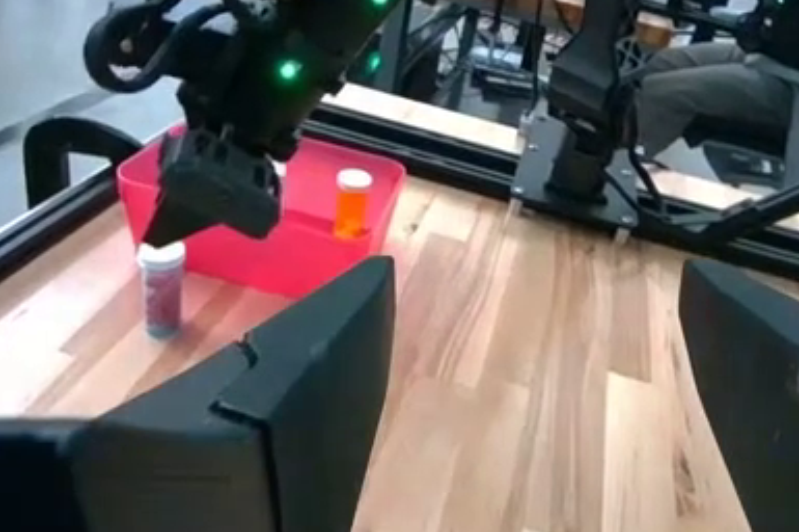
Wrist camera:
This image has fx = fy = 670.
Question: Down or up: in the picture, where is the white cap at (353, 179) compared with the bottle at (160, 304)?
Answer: up

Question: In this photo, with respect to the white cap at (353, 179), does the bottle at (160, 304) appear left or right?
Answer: left

